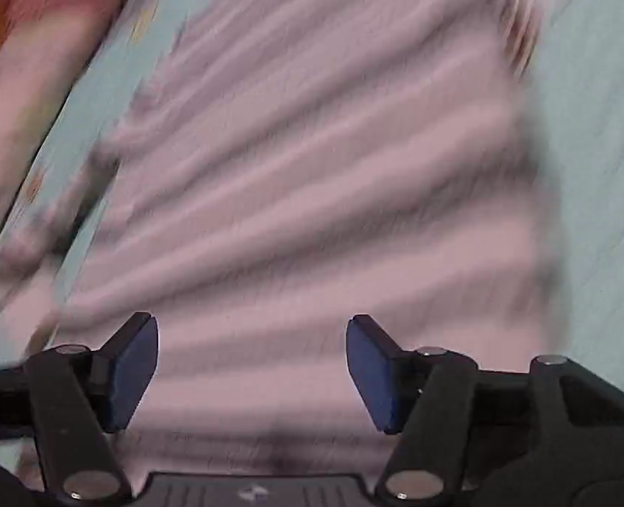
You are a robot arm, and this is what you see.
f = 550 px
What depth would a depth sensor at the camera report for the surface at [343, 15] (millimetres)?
306 mm

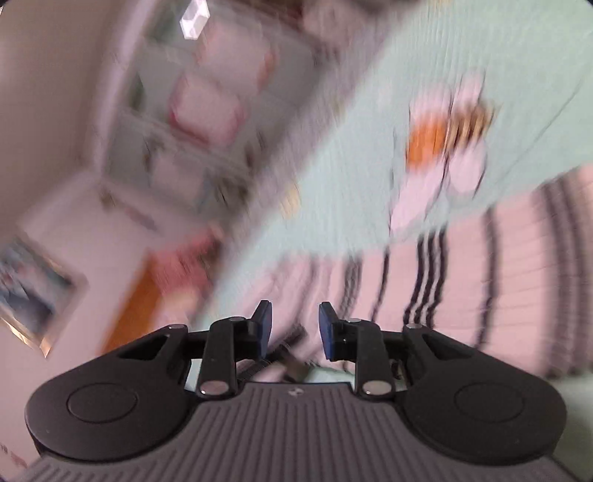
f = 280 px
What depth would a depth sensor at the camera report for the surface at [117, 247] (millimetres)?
2032 mm

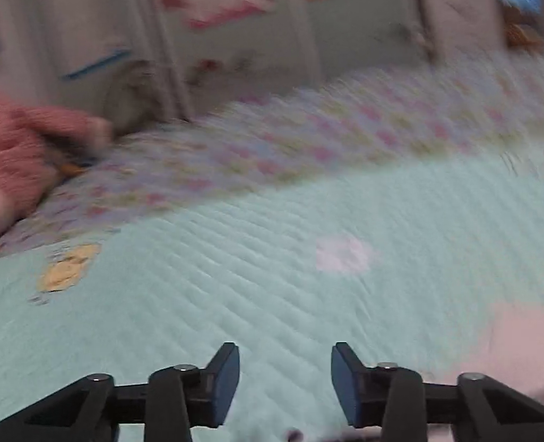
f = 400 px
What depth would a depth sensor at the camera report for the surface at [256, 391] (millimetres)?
198 mm

